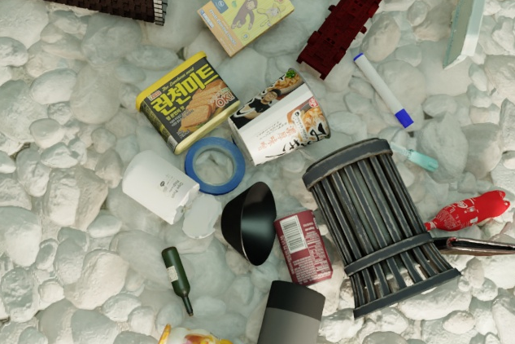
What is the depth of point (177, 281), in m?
1.10
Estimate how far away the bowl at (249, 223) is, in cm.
111.3
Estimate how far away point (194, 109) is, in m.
1.12
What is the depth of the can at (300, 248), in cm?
112.0
